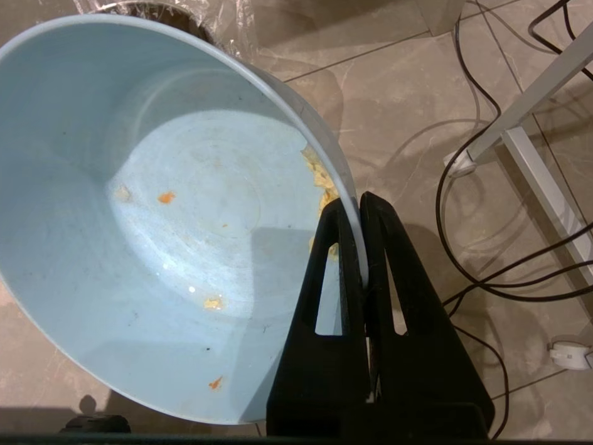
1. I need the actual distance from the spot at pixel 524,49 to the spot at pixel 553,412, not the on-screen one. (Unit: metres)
Somewhere around 0.599 m.
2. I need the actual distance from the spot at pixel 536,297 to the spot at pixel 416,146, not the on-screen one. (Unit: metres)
Somewhere around 0.306 m.
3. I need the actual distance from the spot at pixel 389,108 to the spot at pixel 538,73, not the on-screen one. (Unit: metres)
Somewhere around 0.267 m.
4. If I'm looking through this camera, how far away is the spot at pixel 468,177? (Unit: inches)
Its depth is about 25.3 in.
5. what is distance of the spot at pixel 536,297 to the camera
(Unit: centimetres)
60.7 cm.
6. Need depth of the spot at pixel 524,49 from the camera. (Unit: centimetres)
67.5 cm or so.
